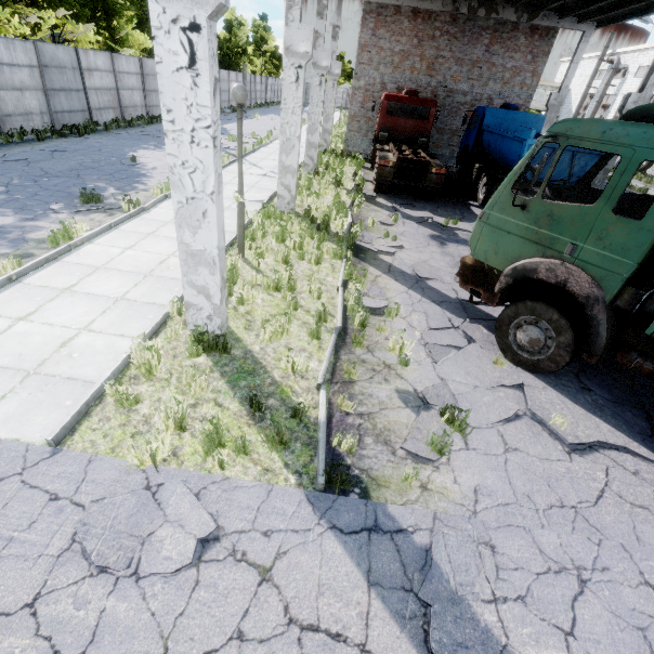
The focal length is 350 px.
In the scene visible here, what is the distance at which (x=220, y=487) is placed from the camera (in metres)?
3.70

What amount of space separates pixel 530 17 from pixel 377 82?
809 cm

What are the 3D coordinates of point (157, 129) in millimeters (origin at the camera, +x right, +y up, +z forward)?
(-10944, 12768, 21973)

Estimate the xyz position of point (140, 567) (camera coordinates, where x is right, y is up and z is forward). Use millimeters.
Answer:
(-1628, -2095, 3038)

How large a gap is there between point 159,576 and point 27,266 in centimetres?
644

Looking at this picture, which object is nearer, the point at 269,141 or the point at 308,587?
the point at 308,587

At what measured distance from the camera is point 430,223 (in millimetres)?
12502

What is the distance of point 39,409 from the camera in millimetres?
4179

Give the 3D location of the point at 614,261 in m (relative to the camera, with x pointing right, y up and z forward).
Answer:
(3.76, 0.86, 4.56)

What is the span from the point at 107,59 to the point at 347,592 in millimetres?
27973

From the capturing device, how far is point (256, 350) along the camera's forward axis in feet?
18.3

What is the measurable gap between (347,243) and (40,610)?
340 inches

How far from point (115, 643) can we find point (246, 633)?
3.18 ft

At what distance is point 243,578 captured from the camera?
3.08m

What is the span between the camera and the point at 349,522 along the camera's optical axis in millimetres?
3590

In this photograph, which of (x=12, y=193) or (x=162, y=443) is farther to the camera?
(x=12, y=193)

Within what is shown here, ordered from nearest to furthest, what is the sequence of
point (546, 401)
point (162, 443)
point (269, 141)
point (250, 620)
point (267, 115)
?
point (250, 620) → point (162, 443) → point (546, 401) → point (269, 141) → point (267, 115)

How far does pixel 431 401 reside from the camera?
16.7 feet

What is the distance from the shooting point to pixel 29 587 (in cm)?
283

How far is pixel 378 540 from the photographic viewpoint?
3.48m

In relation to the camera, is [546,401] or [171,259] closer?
[546,401]

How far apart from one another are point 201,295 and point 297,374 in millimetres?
1947

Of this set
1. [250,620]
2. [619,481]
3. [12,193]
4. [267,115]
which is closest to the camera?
[250,620]
